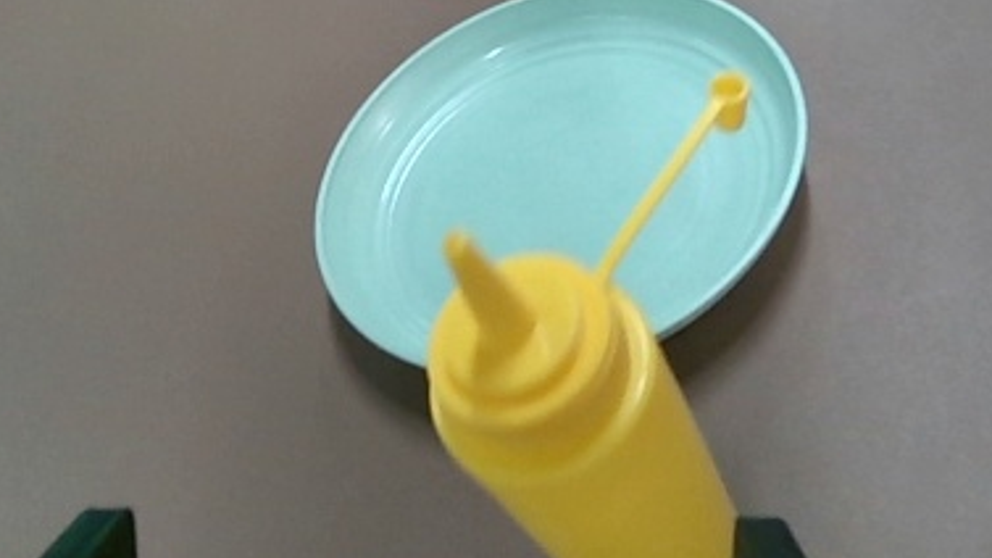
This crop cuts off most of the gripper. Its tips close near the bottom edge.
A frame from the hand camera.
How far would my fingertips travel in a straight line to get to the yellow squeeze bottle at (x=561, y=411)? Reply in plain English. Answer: The gap from the gripper tips to the yellow squeeze bottle at (x=561, y=411) is around 1.2 in.
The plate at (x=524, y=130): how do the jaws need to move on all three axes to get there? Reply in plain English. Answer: The hand-frame displacement from the fingertips to the plate at (x=524, y=130) is 0.8 in to the right, 1.7 in up and 11.0 in forward.
